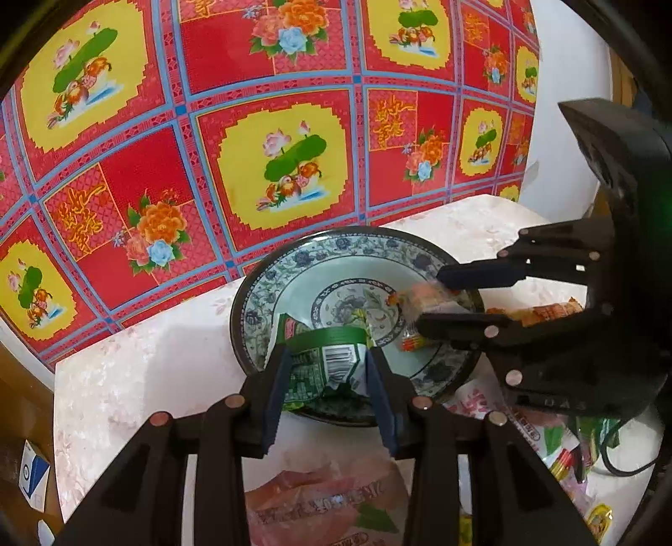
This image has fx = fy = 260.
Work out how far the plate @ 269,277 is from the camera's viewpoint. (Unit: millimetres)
I'd say 206 mm.
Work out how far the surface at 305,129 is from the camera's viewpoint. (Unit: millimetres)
I'd say 187 mm.
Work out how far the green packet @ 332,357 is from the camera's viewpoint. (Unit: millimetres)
I'd say 113 mm.
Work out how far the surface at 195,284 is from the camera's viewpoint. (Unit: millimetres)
I'd say 227 mm.
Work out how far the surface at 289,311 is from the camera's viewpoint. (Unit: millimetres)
I'd say 188 mm.
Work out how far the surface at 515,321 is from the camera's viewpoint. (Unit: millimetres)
I'd say 97 mm.
